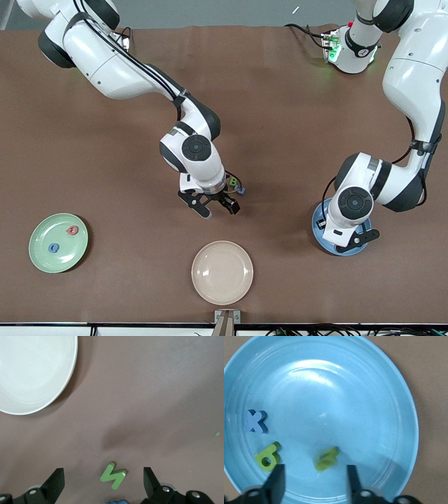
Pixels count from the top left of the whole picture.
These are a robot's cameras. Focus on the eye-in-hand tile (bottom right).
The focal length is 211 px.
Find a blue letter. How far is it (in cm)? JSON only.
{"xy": [254, 420], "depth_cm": 22.2}
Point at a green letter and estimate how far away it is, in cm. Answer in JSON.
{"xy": [268, 457], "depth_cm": 22.7}
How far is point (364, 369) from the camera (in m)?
0.187
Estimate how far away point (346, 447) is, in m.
0.207
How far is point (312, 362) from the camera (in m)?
0.203
